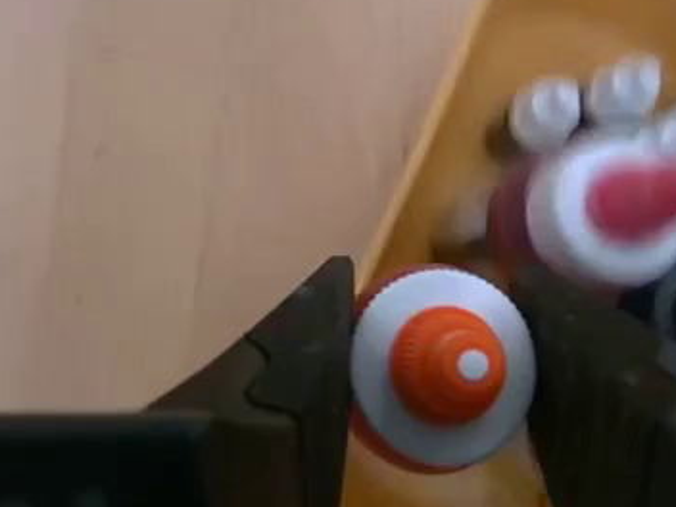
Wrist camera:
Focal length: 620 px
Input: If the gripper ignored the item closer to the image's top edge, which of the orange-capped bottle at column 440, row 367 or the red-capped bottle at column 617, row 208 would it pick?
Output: the orange-capped bottle
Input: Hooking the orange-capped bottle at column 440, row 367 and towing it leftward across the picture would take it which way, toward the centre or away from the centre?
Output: toward the centre
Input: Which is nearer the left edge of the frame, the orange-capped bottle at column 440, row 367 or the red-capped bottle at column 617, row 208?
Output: the orange-capped bottle
